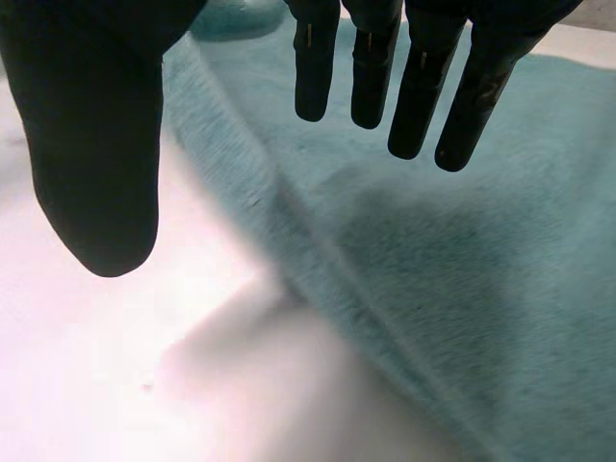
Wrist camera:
What is the depth value of the spot at x=572, y=46? (Unit: centimeters) Just the number. 50.8
How far back from the lens is the spot at x=596, y=42? (Unit: centimeters) Just the number. 51.6
